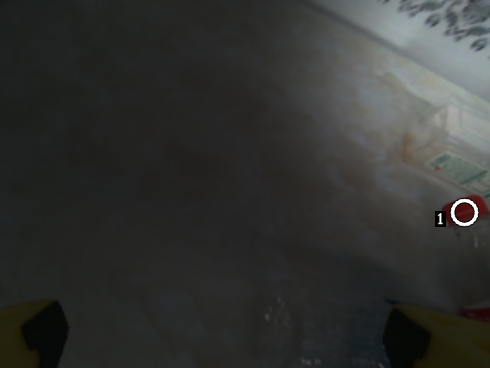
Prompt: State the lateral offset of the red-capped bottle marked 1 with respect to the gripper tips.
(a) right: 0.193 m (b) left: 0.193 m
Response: (a) right: 0.193 m

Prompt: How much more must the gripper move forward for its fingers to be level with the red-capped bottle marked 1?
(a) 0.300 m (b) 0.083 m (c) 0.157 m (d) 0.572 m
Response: (c) 0.157 m

